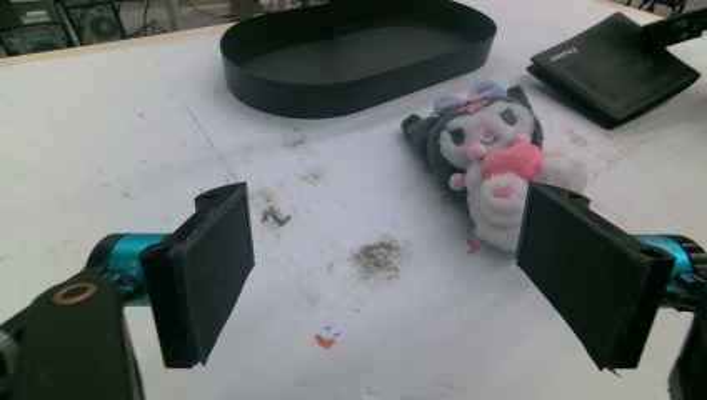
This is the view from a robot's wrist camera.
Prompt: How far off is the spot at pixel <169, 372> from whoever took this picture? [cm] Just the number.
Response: 14.9

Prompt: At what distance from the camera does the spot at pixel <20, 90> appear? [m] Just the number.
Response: 0.291

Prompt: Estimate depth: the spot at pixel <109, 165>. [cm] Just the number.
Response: 23.4

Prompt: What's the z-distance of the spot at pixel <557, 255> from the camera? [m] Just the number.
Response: 0.089

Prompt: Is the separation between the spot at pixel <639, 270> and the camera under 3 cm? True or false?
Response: False

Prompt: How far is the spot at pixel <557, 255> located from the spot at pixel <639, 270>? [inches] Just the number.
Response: 0.9

